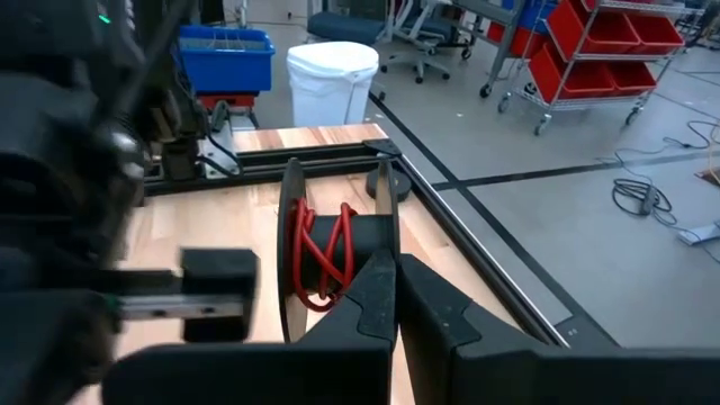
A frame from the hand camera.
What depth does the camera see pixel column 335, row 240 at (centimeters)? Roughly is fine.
It's about 12cm away.
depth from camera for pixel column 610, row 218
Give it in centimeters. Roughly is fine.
Close to 205cm.
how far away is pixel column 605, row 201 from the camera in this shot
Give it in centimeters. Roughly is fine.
About 219cm.
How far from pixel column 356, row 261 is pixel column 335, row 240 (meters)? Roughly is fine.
Estimated: 0.01m.
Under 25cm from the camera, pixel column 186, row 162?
no
